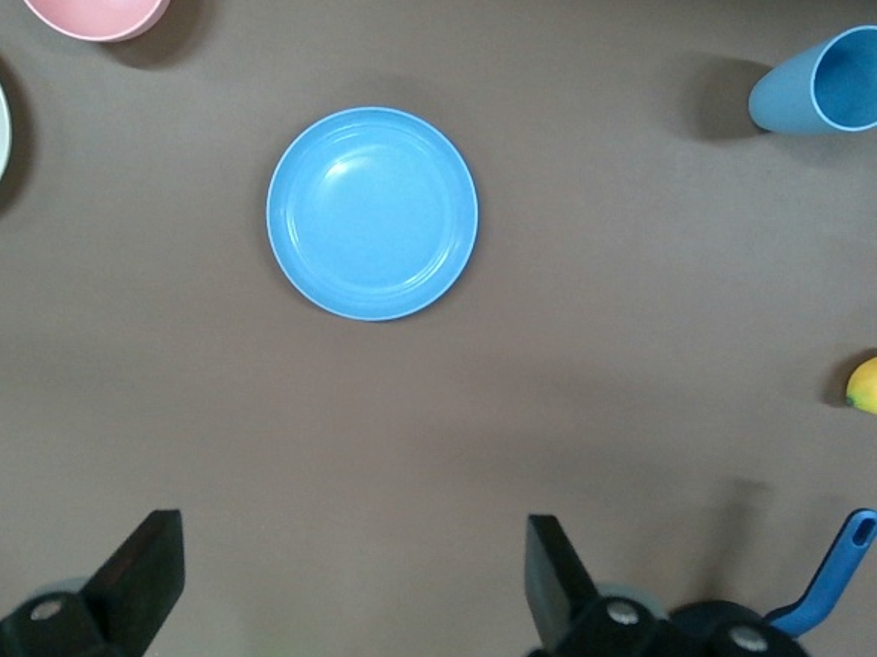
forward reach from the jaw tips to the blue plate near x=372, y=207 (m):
0.42
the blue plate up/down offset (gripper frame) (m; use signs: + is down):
-0.12
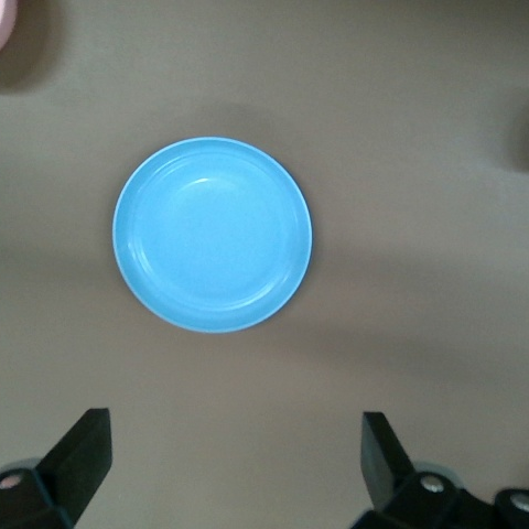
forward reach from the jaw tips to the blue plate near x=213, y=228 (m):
0.29
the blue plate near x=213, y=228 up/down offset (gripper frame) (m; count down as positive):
-0.07
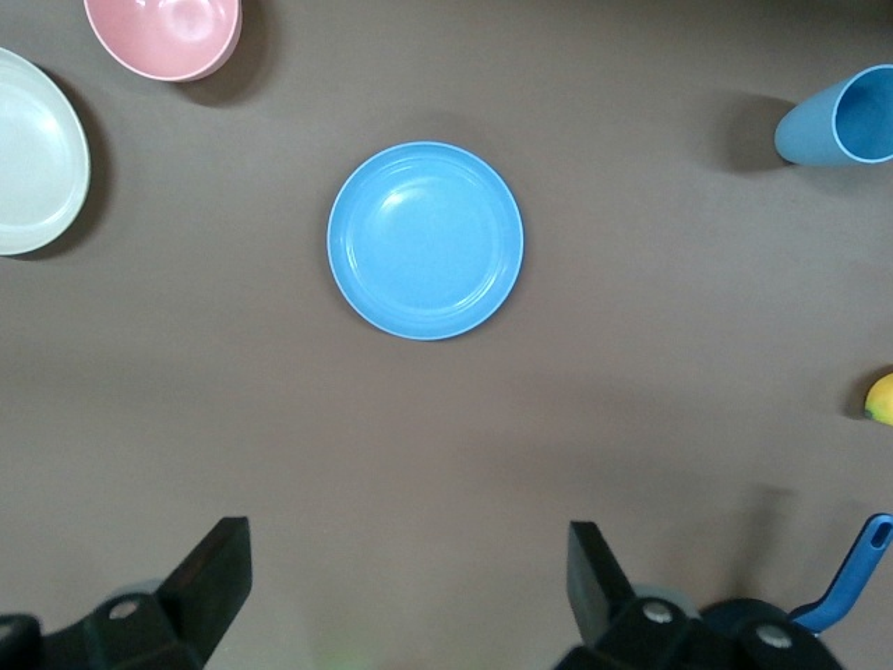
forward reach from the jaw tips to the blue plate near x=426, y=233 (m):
0.42
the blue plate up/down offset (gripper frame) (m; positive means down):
-0.12
